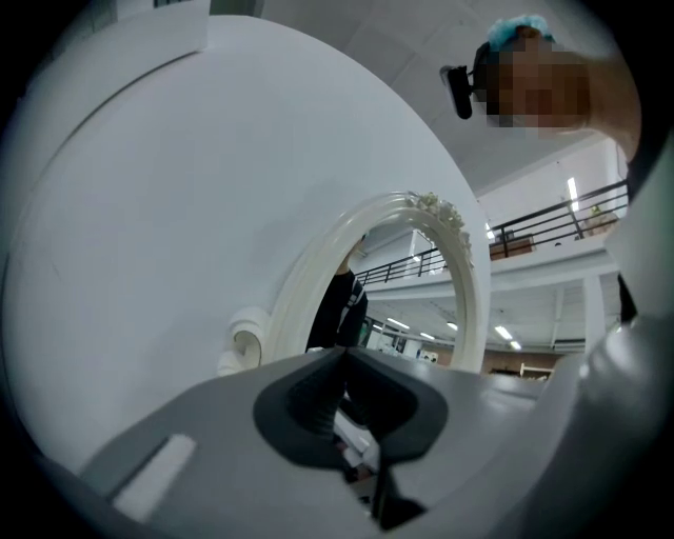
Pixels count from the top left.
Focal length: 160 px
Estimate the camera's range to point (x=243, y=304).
Maybe 18.9 cm.
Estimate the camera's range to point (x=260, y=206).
Maybe 21.9 cm.
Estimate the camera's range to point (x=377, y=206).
Maybe 26.5 cm.
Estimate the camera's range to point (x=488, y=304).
Maybe 53.9 cm.
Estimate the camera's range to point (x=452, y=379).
Maybe 5.4 cm.
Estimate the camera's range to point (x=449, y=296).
Maybe 267.5 cm.
